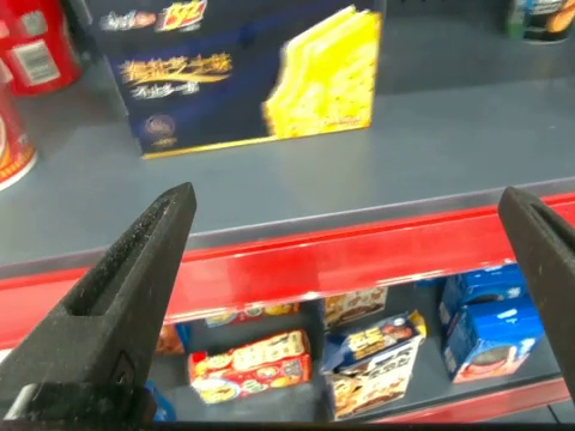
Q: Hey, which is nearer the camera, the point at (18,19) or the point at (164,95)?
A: The point at (164,95).
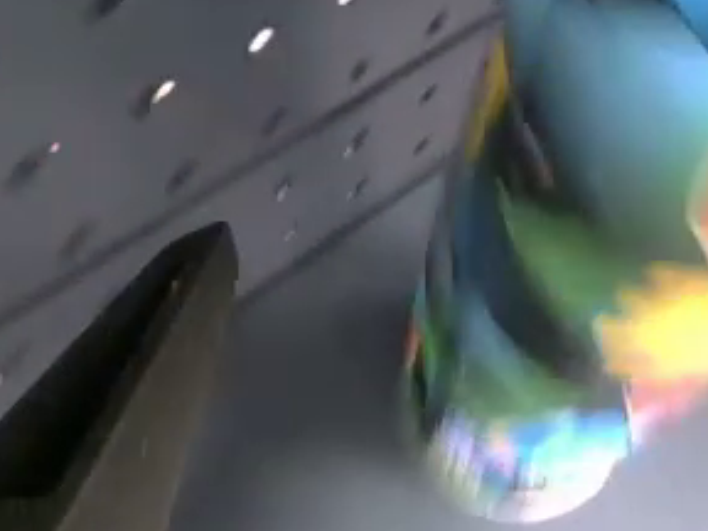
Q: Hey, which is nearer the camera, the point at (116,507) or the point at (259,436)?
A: The point at (116,507).
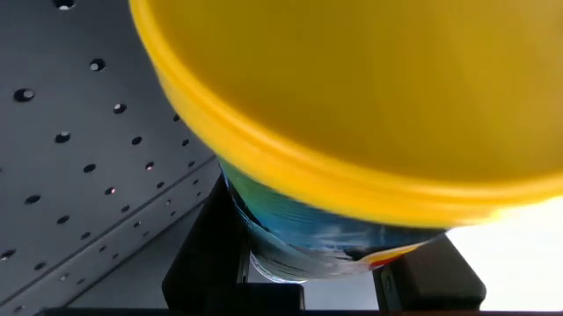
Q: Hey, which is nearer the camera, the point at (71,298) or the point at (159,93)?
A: The point at (159,93).
